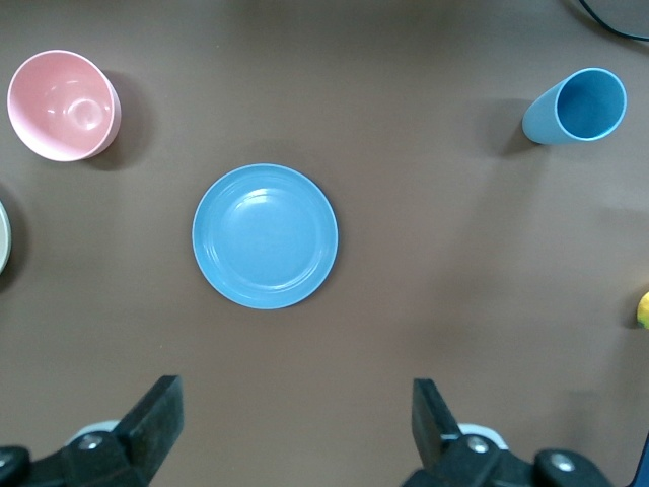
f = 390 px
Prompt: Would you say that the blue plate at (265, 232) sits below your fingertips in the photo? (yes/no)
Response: no

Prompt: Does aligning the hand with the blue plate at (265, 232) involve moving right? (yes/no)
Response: no

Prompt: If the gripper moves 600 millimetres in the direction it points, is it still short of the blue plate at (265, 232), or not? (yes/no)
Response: no

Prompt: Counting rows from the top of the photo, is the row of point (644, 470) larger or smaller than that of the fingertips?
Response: larger

